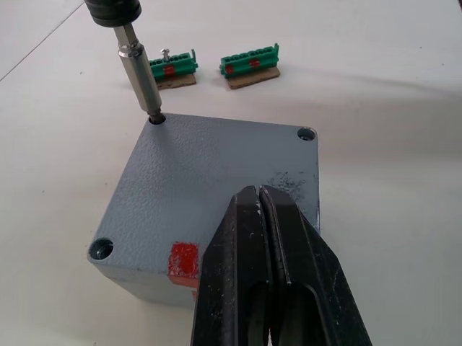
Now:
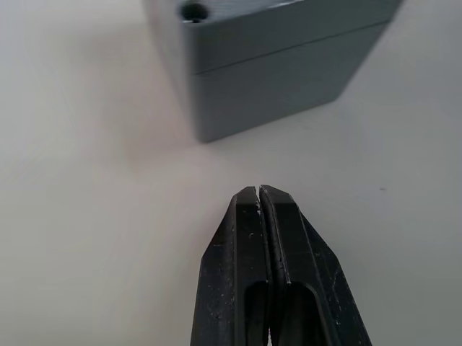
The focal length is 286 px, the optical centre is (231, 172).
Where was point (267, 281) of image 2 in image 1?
on the gripper
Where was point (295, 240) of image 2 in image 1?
on the gripper
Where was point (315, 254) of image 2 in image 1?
on the gripper
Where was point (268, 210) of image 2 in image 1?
on the gripper
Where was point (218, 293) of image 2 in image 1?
on the gripper
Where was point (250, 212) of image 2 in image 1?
on the gripper
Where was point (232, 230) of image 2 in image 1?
on the gripper
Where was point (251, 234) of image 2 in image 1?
on the gripper
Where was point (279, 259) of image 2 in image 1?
on the gripper
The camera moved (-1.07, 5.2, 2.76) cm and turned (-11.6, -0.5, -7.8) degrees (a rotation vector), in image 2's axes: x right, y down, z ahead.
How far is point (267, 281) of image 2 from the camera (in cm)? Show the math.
Same point in image 1: it moves with the camera, so can't triangulate
Estimated depth ≈ 5.8 cm
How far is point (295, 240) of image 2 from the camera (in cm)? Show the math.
Same point in image 1: it moves with the camera, so can't triangulate
Estimated depth ≈ 6.5 cm
